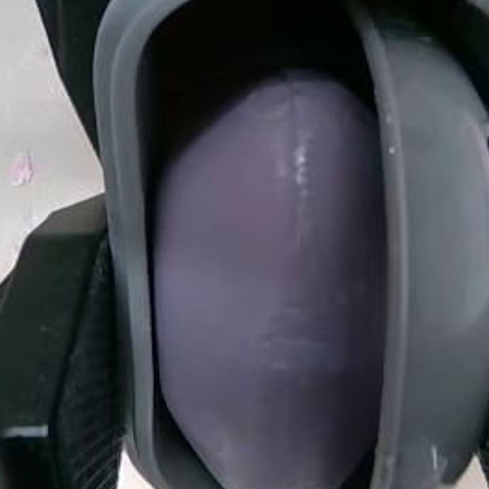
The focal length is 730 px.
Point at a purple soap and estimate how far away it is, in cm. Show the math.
Pixel: (271, 256)
Endpoints: (154, 296), (384, 296)
Span in pixels = 384 - 154 = 230 px
Physical span ~ 2.1 cm
Depth = focal length * physical span / span in pixels = 730 * 2.1 / 230 = 6.7 cm
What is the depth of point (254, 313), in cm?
6.2
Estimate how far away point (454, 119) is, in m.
0.062
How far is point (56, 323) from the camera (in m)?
0.062
